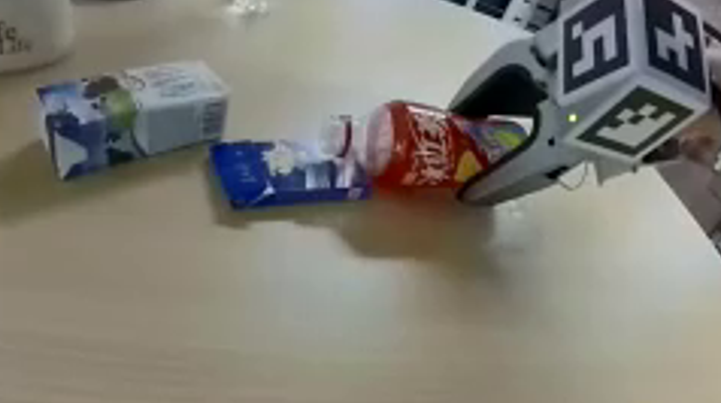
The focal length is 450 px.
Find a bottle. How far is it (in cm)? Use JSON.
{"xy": [413, 143], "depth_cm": 31.7}
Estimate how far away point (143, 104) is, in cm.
25.8
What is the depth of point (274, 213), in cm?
28.6
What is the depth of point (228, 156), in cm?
29.5
